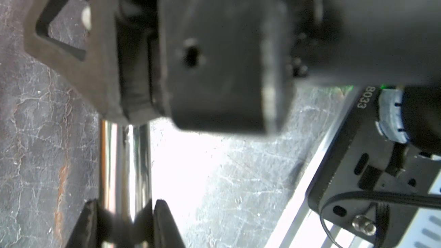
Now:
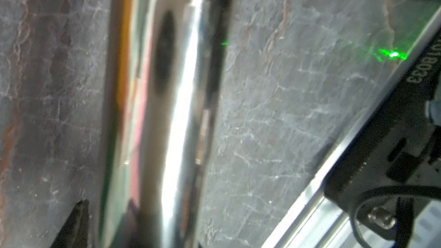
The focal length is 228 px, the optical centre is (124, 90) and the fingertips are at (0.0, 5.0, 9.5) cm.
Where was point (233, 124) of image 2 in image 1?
[213, 154]
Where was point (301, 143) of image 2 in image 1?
[274, 164]
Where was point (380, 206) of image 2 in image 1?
[362, 215]
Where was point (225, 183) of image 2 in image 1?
[216, 199]
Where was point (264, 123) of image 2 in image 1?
[237, 151]
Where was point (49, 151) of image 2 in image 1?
[87, 180]
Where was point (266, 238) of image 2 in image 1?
[263, 247]
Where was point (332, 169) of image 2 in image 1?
[311, 184]
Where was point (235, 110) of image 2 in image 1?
[212, 143]
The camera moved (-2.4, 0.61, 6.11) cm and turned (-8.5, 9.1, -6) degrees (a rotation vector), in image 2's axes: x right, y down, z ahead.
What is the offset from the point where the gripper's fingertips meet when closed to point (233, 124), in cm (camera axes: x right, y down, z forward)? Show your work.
Match in image 1: (213, 154)
Lens distortion: small
With the camera's turn undone = (213, 154) rotated by (8.5, -9.1, 6) degrees = (167, 123)
Parallax in x = 167 - 233 = -66 px
Pixels from centre = 167 - 124 = 43 px
Depth = (focal length · move right - pixels from centre · move ahead) / parallax = (228 · (-2.4) - 43 · 6.11) / (-66) = (-547.2 - 262.73) / (-66) = -809.93 / (-66) = 12.3 cm
Right of the camera ≈ 5.8 cm
Down from the camera ≈ 1.7 cm
Offset = (right, down, depth) - fingertips = (5.8, 1.7, 12.3) - (0.0, 5.0, 9.5) = (5.8, -3.3, 2.8) cm
Between the fingers? no
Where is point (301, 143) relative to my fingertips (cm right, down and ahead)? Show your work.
Match in image 1: (274, 164)
Lens distortion: small
With the camera's turn undone = (274, 164) rotated by (8.5, -9.1, 6) degrees = (217, 135)
Parallax in x = 217 - 301 = -84 px
Pixels from centre = 217 - 124 = 93 px
Depth = (focal length · move right - pixels from centre · move ahead) / parallax = (228 · (-2.4) - 93 · 6.11) / (-84) = (-547.2 - 568.23) / (-84) = -1115.43 / (-84) = 13.3 cm
Right of the camera ≈ 10.3 cm
Down from the camera ≈ 2.9 cm
Offset = (right, down, depth) - fingertips = (10.3, 2.9, 13.3) - (0.0, 5.0, 9.5) = (10.3, -2.1, 3.8) cm
Between the fingers? no
